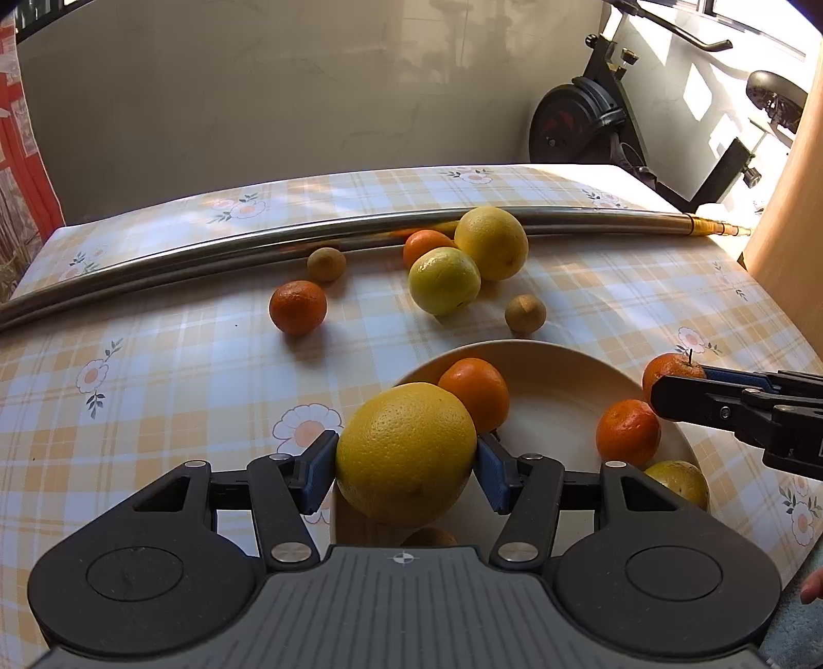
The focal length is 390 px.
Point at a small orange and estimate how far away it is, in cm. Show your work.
Location: (472, 380)
Edges: (455, 362), (503, 421)
Size in pixels = √((503 - 455)² + (421 - 362)²) = 76 px
Actual size ≈ 3.9 cm
Distance = focal length × actual size / size in pixels = 390 × 3.9 / 76 = 20.0 cm
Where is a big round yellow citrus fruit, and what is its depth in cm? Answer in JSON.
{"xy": [407, 446], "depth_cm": 12.3}
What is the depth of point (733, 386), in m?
0.109
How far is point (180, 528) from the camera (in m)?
0.061
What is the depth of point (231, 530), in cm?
16.1
